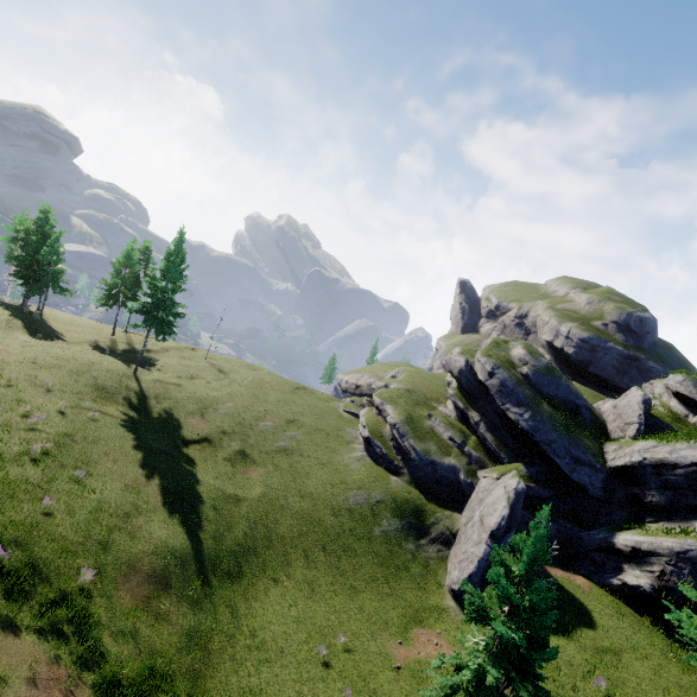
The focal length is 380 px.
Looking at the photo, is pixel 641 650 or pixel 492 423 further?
pixel 492 423

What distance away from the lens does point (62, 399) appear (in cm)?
2844

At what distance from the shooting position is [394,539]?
29.5m

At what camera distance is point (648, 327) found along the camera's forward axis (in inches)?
2118

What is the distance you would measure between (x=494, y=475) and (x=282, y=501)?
57.6ft

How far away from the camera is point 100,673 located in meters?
13.4

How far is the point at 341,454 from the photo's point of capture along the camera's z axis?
37683 millimetres

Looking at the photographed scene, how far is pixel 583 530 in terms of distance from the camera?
98.0 ft

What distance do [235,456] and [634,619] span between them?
98.6ft

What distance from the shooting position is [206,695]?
1638 centimetres

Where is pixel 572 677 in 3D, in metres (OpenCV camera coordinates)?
(11.55, 16.86, 19.72)

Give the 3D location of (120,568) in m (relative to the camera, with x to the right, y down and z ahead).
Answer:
(-10.74, 10.38, 18.46)

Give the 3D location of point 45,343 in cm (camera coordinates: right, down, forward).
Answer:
(-2842, -45, 3630)

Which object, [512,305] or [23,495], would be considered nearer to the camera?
[23,495]

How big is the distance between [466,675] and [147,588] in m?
14.7

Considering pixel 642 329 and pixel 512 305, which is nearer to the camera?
pixel 642 329

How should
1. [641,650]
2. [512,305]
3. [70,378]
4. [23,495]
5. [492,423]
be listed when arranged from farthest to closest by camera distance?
[512,305] > [492,423] > [70,378] > [641,650] > [23,495]

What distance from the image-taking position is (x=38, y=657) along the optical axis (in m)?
12.8

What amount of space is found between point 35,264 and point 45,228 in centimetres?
553

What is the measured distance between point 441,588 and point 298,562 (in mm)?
10068

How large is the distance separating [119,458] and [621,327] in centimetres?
6142

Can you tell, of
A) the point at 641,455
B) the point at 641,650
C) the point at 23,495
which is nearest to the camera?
the point at 23,495

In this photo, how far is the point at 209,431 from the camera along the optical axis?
34.9 metres
